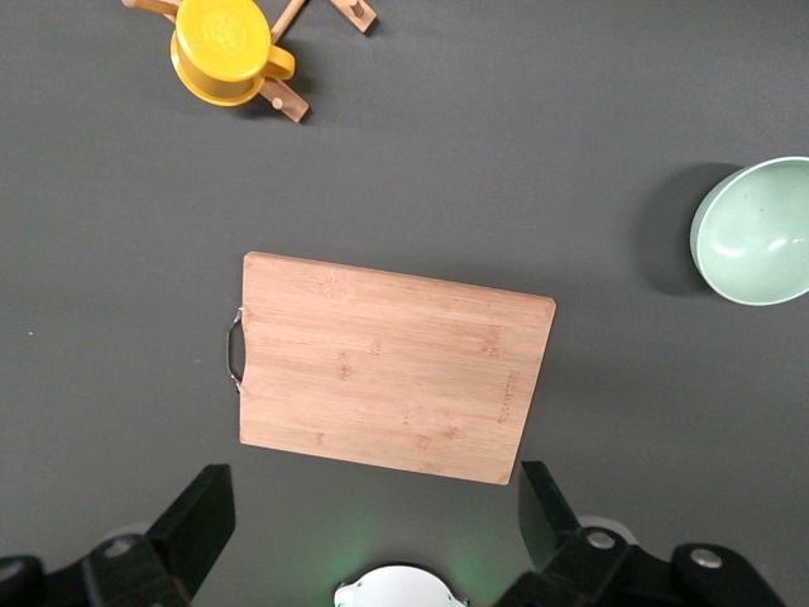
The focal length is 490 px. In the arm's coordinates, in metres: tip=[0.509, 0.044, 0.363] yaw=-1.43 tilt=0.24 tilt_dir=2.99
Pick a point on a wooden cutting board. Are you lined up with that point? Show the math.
Wooden cutting board: pixel (374, 367)
Going straight down, the gripper lands at: (422, 257)
Gap right in the image ≈ -0.053 m
Gap up in the image ≈ -0.122 m
Image right, in the arm's axes = (cos(yaw), sin(yaw)) = (cos(-1.43), sin(-1.43)) = (0.140, -0.990)
Image up, in the arm's axes = (-sin(yaw), cos(yaw)) = (0.990, 0.140)
Move = gap right * image right + gap up * image up = -0.053 * (0.140, -0.990) + (-0.122) * (0.990, 0.140) = (-0.128, 0.035) m
Goal = tip + move = (0.509, 0.044) + (-0.128, 0.035) = (0.381, 0.079) m
Distance to move = sqrt((-0.128)^2 + 0.035^2) = 0.133 m
Lined up (within 0.02 m)? 0.133 >= 0.02, so no
